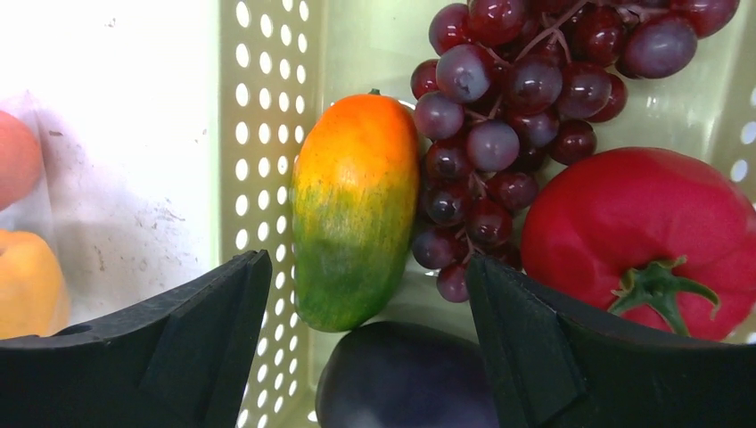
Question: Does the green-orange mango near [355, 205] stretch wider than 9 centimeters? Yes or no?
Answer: no

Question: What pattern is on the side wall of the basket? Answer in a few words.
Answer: Rows of small oval holes

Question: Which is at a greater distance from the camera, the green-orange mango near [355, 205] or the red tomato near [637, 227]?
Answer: the green-orange mango

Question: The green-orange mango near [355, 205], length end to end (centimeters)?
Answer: 11.1 centimeters

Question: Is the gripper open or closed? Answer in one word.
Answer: Open

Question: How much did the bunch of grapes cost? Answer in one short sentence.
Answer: I can't tell the price of the grapes from the photo.

